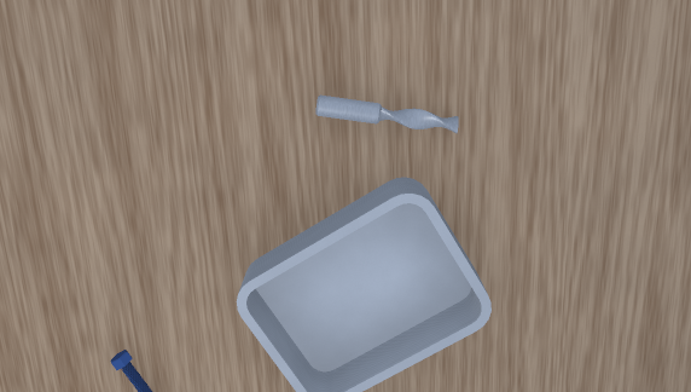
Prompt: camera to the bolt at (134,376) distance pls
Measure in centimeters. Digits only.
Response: 43.6

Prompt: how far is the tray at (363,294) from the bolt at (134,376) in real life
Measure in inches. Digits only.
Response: 6.7

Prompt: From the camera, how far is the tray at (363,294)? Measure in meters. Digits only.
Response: 0.423

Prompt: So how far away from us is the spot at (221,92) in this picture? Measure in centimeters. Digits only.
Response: 38.6

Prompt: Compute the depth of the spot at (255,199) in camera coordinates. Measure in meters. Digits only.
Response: 0.406

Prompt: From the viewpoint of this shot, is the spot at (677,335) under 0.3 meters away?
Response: No

